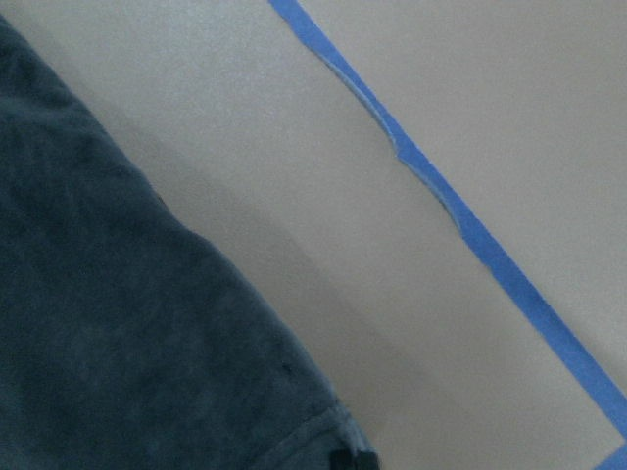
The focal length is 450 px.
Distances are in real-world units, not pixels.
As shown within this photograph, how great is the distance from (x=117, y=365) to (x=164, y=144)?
9.2cm

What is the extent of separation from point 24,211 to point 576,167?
22.4cm

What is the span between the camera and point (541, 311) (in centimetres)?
17.5

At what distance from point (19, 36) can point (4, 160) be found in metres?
0.059

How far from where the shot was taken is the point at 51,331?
0.589 feet

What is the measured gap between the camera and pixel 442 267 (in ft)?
0.588

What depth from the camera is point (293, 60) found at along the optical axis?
7.66 inches

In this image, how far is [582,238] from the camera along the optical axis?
0.583 ft

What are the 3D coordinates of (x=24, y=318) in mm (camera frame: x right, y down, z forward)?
(-116, 34, 181)

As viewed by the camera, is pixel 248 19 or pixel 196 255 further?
pixel 248 19

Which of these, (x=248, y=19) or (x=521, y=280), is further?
(x=248, y=19)

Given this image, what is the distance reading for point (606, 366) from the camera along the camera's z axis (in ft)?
0.560

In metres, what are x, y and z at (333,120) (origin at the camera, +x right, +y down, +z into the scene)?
(0.008, -0.047, 0.190)

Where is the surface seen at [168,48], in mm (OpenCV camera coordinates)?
(-64, -81, 199)

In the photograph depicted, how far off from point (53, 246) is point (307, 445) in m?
0.126

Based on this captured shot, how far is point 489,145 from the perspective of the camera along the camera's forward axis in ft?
0.606

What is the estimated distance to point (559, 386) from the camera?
0.171m

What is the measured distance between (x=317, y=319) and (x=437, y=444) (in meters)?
0.064

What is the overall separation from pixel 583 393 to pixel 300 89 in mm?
164

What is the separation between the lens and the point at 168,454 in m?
0.164
